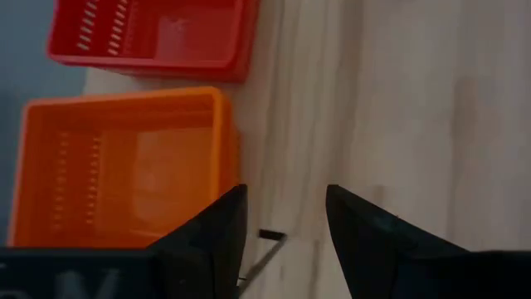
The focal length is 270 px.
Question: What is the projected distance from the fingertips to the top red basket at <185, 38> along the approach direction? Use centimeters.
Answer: Estimated 34.9 centimeters.

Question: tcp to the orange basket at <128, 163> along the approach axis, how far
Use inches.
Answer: Roughly 10.7 inches ahead of the tips.

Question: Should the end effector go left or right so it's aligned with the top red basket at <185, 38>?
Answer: Left!

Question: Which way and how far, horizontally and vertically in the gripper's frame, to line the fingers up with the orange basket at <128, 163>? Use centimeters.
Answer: You'd move 21.8 centimeters to the left and 9.6 centimeters down.

